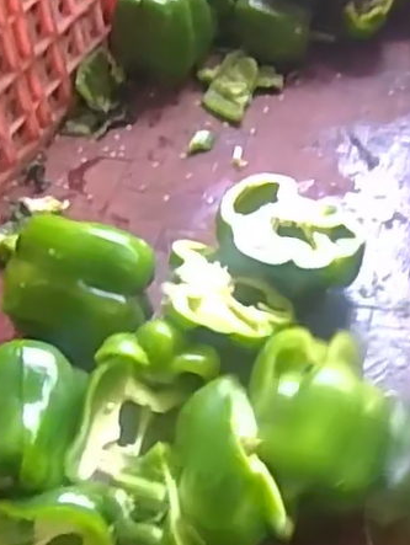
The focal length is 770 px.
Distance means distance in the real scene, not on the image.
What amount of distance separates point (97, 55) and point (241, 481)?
54.1 cm

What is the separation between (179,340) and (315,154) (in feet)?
0.97

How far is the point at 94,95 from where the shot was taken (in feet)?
2.58

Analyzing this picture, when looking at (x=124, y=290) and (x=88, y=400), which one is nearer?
(x=88, y=400)

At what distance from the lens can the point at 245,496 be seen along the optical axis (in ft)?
1.33

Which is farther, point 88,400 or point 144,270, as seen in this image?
point 144,270

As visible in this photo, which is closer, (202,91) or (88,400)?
(88,400)

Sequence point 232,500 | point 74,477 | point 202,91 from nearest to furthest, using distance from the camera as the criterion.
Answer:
point 232,500, point 74,477, point 202,91

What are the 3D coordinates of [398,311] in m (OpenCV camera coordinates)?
(0.142, 0.029, 0.563)

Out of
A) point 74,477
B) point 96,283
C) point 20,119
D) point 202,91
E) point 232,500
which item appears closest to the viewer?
point 232,500

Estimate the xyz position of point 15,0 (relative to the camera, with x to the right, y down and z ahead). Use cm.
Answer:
(-16.2, -23.3, 66.0)

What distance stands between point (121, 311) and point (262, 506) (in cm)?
16.2

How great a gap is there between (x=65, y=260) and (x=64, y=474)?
13.6cm

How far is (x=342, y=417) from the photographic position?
436 millimetres

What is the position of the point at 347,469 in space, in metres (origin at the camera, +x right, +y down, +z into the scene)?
(0.079, 0.108, 0.428)

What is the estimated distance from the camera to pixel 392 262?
1.960 ft

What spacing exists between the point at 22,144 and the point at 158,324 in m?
0.32

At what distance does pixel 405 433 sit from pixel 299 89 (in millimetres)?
459

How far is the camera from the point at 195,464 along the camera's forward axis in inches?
16.25

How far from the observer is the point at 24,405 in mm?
439

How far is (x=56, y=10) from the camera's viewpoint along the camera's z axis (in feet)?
2.40

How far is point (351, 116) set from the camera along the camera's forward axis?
29.42 inches

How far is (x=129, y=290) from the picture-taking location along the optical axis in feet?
1.67
